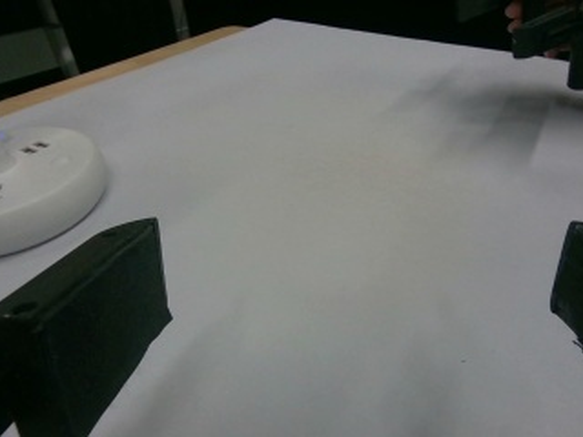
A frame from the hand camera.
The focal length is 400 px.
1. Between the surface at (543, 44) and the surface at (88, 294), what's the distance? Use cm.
32.4 centimeters
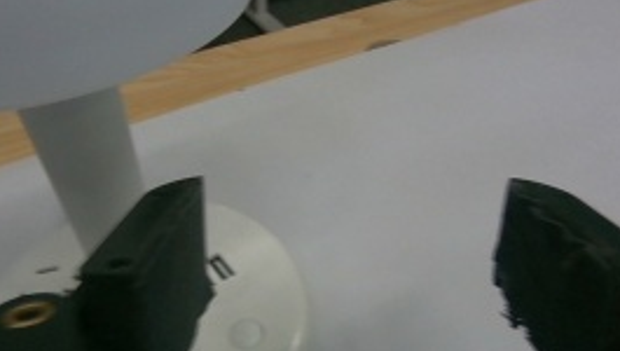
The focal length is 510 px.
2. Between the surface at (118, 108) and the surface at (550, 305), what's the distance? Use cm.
10.1 centimeters
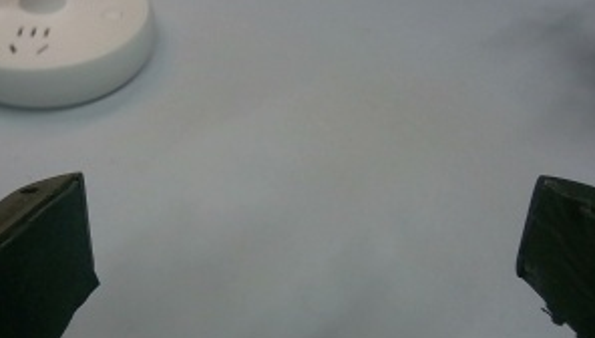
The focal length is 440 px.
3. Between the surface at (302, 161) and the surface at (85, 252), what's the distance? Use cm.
16.0 centimeters
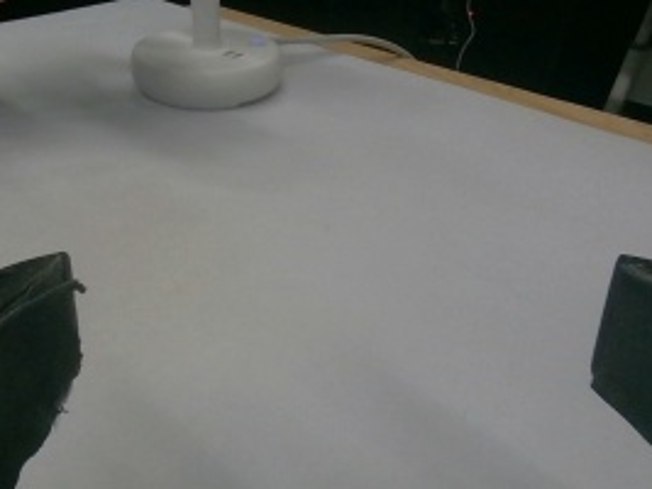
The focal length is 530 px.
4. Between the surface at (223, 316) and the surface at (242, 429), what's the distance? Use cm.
5.4 centimeters
